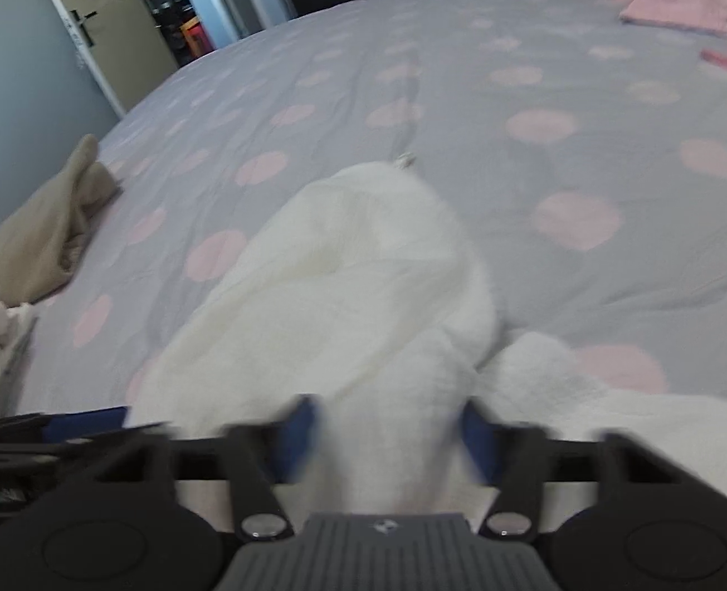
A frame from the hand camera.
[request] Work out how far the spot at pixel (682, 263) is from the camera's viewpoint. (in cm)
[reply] 22.4 cm
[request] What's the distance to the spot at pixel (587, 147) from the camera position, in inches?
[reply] 12.8 in
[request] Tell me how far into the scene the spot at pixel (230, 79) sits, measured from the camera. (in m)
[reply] 0.867 m
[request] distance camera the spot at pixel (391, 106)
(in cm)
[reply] 48.3 cm
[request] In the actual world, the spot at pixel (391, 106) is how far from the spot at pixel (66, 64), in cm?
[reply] 210.3 cm
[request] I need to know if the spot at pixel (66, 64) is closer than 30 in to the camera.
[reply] no
